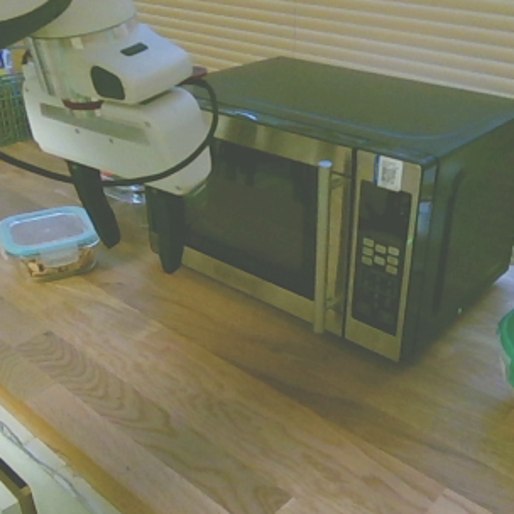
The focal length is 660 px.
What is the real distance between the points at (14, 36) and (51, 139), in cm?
17.7
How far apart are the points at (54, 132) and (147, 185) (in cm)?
10.9
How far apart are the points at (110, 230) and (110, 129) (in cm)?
13.8
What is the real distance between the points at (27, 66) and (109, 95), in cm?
14.8
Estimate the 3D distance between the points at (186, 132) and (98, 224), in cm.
18.1
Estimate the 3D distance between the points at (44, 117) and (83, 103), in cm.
8.3
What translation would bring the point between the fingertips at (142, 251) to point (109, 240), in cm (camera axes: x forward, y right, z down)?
1.5, -3.7, -1.1
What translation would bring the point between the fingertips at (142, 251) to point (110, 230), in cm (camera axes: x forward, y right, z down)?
1.3, -3.4, -2.1
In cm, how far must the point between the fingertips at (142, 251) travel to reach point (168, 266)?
4.9
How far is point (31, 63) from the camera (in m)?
0.586
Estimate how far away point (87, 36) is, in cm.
48.5
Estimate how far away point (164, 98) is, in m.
0.499
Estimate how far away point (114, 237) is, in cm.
66.2
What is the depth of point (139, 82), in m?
0.474
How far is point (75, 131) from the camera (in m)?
0.572
